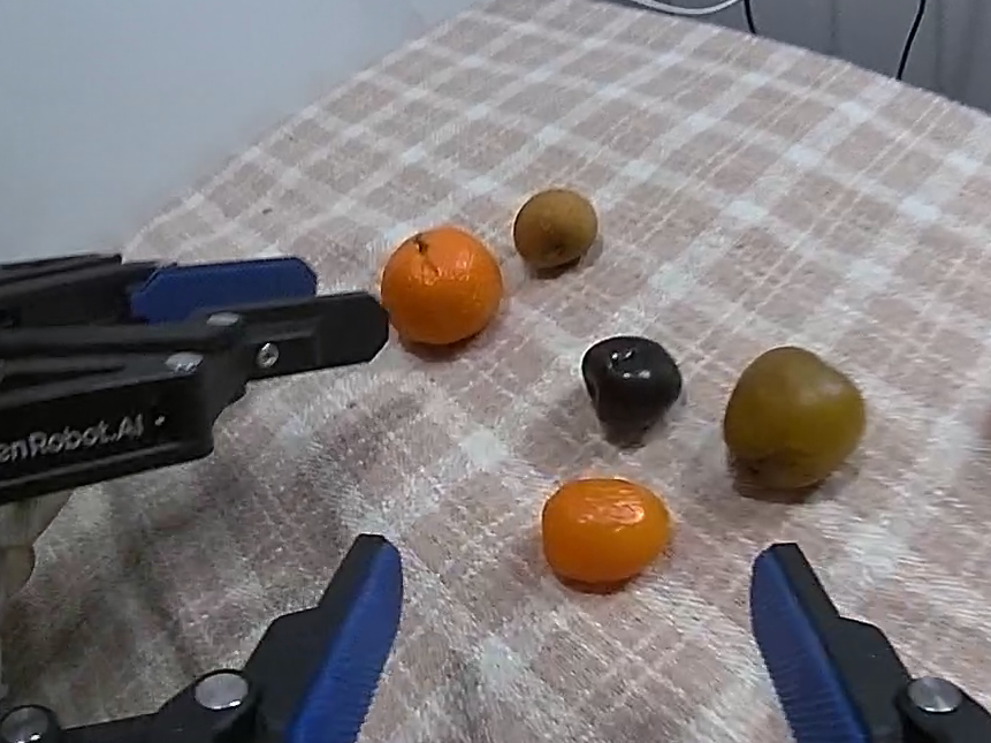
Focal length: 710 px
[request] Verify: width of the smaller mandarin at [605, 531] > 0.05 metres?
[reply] nope
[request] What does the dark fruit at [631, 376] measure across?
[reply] ~0.023 metres
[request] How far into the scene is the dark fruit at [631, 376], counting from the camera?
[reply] ~0.175 metres
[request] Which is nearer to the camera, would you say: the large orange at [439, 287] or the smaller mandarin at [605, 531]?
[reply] the smaller mandarin
